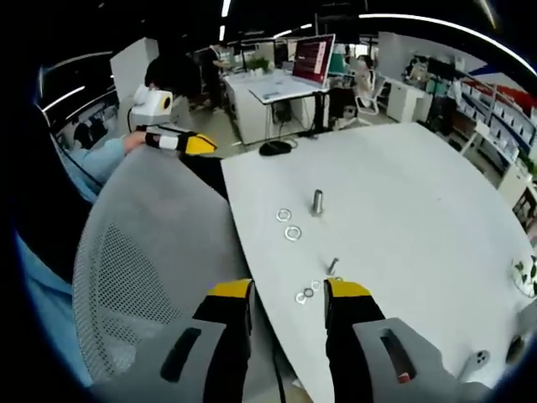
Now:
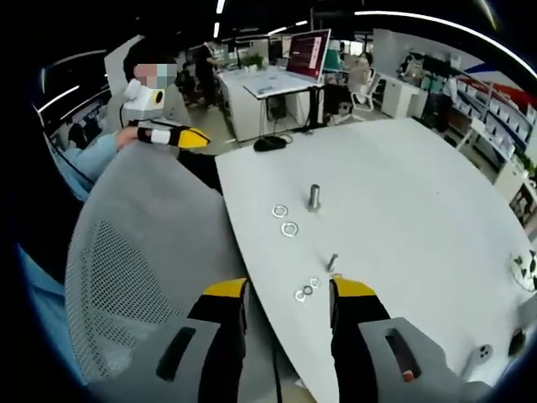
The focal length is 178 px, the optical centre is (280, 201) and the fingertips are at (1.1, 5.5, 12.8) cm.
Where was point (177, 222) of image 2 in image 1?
[183, 225]
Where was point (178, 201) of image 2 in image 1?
[184, 205]
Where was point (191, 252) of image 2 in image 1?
[197, 254]
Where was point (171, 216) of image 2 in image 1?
[178, 219]
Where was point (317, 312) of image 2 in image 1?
[316, 314]
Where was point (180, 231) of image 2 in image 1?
[186, 234]
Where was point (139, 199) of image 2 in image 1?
[147, 202]
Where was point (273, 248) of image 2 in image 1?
[276, 252]
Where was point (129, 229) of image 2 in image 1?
[137, 232]
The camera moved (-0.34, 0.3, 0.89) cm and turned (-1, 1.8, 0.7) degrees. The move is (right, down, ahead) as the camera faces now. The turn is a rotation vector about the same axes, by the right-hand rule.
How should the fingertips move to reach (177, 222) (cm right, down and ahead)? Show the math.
Same point in image 1: (183, 225)
Lens distortion: too large to triangulate
Depth ≈ 26.3 cm
Right of the camera ≈ -17.5 cm
Down from the camera ≈ 3.4 cm
Offset = (right, down, depth) - fingertips = (-17.5, 3.4, 26.3) - (1.1, 5.5, 12.8) = (-18.6, -2.1, 13.5) cm
Is that point where the fingertips would close? no
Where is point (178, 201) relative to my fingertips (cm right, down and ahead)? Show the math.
Same point in image 1: (184, 205)
Lens distortion: too large to triangulate
Depth ≈ 28.9 cm
Right of the camera ≈ -18.9 cm
Down from the camera ≈ 0.0 cm
Offset = (right, down, depth) - fingertips = (-18.9, 0.0, 28.9) - (1.1, 5.5, 12.8) = (-20.0, -5.5, 16.1) cm
Is that point where the fingertips would close? no
